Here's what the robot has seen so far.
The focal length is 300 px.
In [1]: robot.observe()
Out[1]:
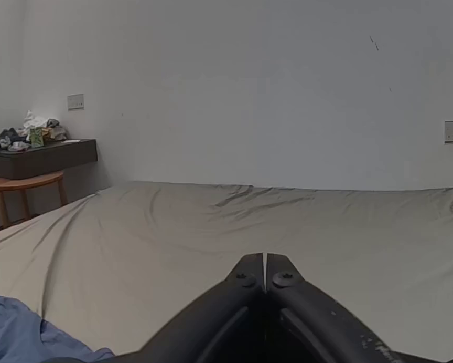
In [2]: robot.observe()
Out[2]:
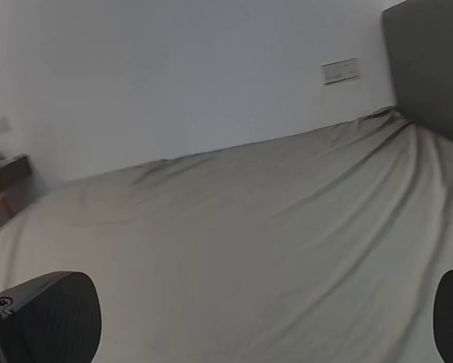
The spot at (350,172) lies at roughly 0.87 meters from the camera.
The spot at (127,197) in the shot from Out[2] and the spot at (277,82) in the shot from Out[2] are 0.87 meters apart.
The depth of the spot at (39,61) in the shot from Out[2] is 1.52 meters.
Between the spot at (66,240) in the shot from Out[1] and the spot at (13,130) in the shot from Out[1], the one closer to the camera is the spot at (66,240) in the shot from Out[1].
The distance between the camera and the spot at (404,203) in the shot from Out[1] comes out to 1.02 meters.
